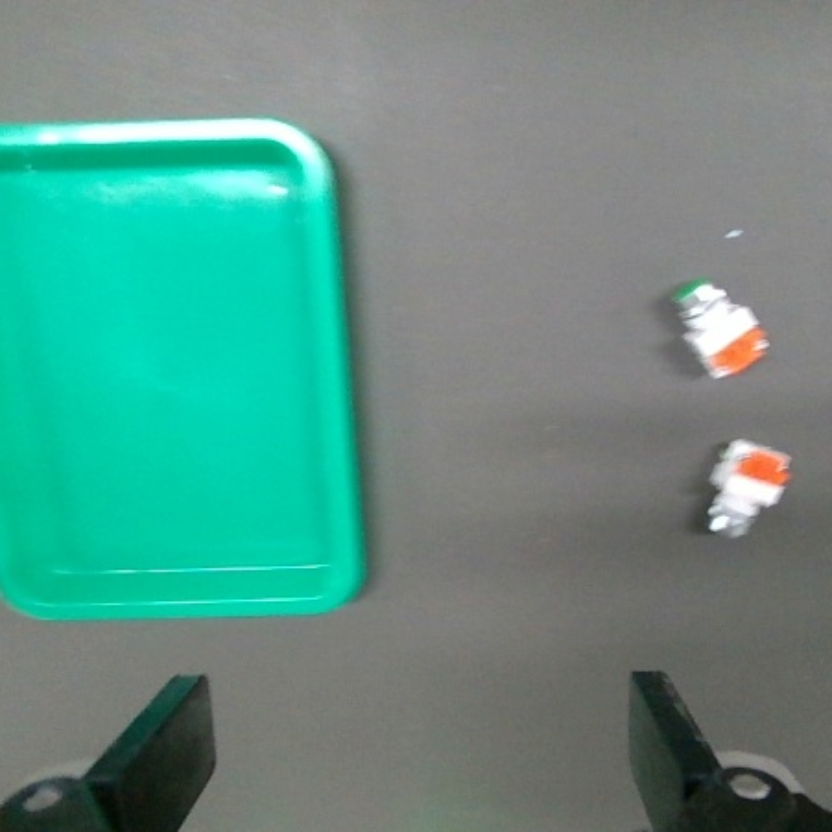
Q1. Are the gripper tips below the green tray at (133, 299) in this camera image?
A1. Yes.

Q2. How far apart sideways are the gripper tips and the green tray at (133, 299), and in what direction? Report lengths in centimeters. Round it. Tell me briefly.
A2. Maybe 22 cm to the left.

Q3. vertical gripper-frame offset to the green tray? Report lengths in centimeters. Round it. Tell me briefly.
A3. 14 cm up in the tool frame.

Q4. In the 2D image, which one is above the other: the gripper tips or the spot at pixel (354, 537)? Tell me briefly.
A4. The spot at pixel (354, 537) appears above the gripper tips in the 2D image.

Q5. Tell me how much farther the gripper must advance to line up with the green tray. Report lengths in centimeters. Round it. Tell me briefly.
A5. 33 cm in the pointing direction.

